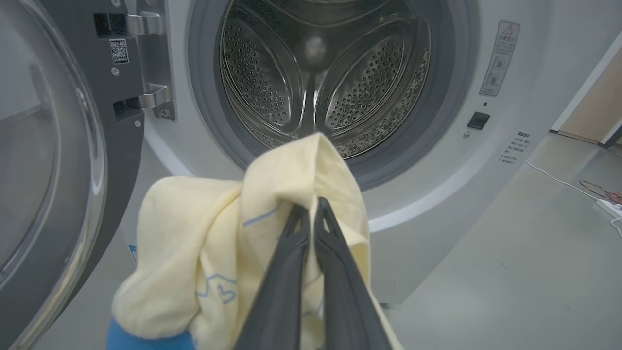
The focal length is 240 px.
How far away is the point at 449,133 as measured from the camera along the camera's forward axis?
329 millimetres

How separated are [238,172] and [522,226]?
1.30 m

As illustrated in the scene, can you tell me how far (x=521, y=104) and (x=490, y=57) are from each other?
0.08 m

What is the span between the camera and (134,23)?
0.711 feet

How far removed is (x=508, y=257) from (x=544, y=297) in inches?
6.25

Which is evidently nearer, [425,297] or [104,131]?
[104,131]

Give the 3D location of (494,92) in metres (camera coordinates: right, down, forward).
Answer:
(0.238, -0.121, 0.295)

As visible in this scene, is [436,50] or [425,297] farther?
[425,297]

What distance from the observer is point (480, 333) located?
59.3 centimetres

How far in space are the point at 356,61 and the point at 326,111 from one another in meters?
0.15

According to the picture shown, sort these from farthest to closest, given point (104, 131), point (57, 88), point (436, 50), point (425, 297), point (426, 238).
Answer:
point (425, 297) > point (426, 238) > point (436, 50) > point (104, 131) > point (57, 88)

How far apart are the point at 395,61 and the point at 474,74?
0.37m

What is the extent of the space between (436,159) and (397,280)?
291 mm

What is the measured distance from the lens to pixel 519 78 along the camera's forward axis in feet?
0.91

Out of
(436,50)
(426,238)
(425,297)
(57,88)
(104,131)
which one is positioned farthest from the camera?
(425,297)

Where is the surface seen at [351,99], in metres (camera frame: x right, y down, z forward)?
(0.116, -0.242, 0.662)

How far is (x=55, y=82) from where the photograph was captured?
0.543 ft

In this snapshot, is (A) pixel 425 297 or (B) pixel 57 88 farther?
(A) pixel 425 297

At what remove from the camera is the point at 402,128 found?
351mm

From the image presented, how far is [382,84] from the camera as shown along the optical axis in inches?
25.16

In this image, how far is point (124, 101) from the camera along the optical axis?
240 mm

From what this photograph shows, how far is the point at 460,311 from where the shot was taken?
0.64 metres

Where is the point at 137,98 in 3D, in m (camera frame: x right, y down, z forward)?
(-0.187, -0.095, 0.250)
